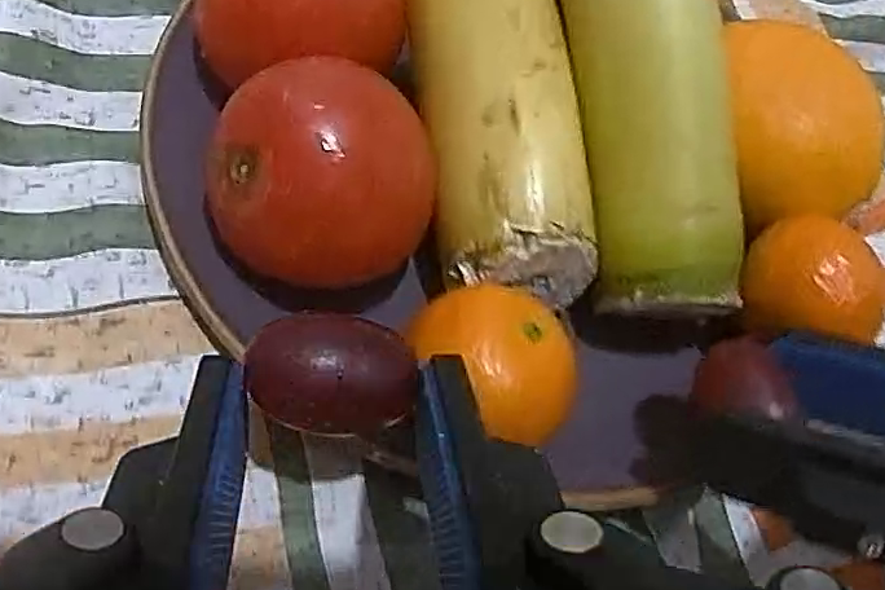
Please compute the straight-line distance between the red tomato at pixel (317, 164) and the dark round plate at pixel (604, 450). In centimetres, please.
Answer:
about 8.3 cm
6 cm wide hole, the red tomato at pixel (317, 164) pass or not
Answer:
yes
